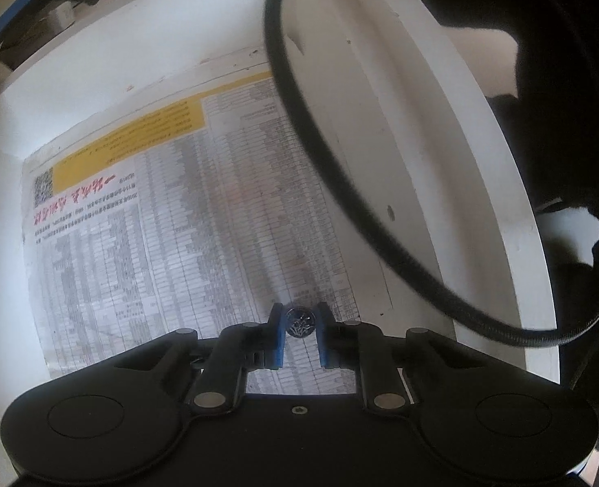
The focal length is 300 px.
Which is closer: the surface at 161,314, the surface at 161,382?
[a] the surface at 161,314 [b] the surface at 161,382
b
Estimate the distance between the camera and the surface at 111,316.
[a] 140.8 centimeters [b] 33.4 centimeters [c] 68.6 centimeters [d] 16.3 centimeters
d
At what distance from the camera does the surface at 128,364 appear?
[a] 7.1 centimeters [b] 11.4 centimeters
a
Range to the surface at 263,145?
[a] 16.7 centimeters [b] 7.8 centimeters
a
how far away is the surface at 52,223 from the camera in this shot
[a] 16.9 centimeters [b] 28.2 centimeters
a
How far do you reckon the surface at 111,316 is from the surface at 52,223?
[a] 8.7 centimeters [b] 4.2 centimeters
a
